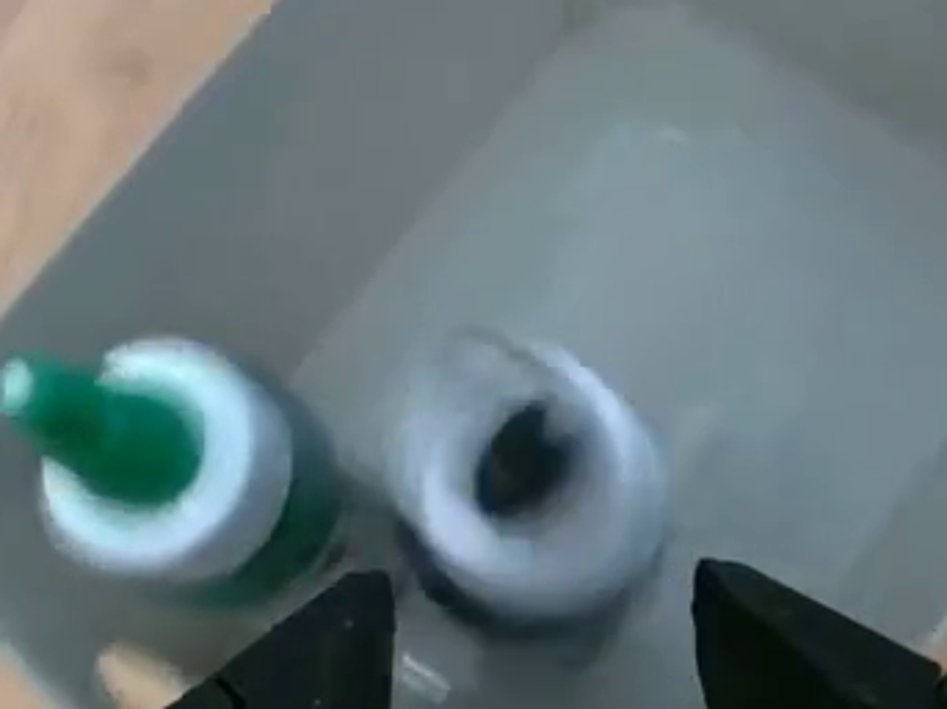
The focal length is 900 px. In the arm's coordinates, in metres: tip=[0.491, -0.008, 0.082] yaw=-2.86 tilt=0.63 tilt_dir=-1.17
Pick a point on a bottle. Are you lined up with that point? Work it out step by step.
Bottle: pixel (186, 459)
Spot straight below the gripper: (540, 628)
Error right in the image ≈ -0.037 m
Error up in the image ≈ 0.012 m
Image right, in the arm's axes = (cos(yaw), sin(yaw)) = (cos(-2.86), sin(-2.86)) = (-0.961, -0.278)
Image up, in the arm's axes = (-sin(yaw), cos(yaw)) = (0.278, -0.961)
Move = error right * image right + error up * image up = -0.037 * (-0.961, -0.278) + 0.012 * (0.278, -0.961) = (0.039, -0.001) m
Target = tip + move = (0.491, -0.008) + (0.039, -0.001) = (0.530, -0.009) m
Distance to move = sqrt(0.039^2 + (-0.001)^2) = 0.039 m
Lined up (within 0.02 m)? 0.039 >= 0.02, so no
